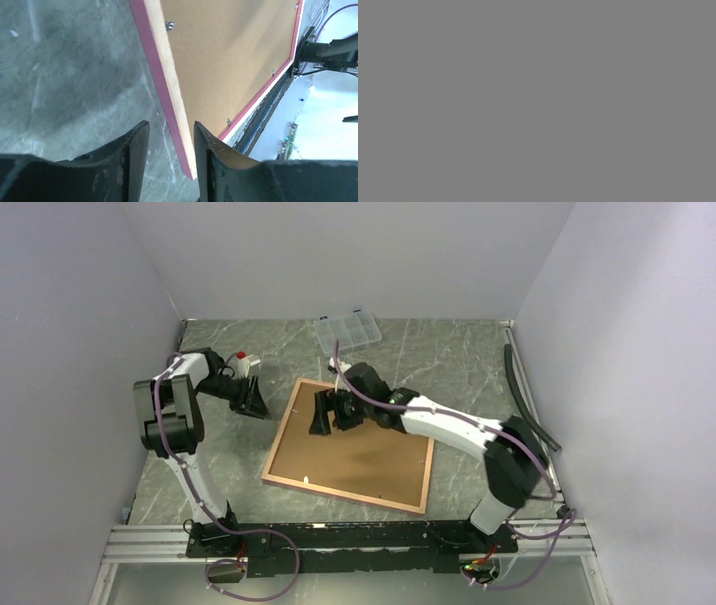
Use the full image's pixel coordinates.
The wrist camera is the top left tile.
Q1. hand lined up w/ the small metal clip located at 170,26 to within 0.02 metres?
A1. No

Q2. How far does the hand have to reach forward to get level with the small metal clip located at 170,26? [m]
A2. 0.085 metres

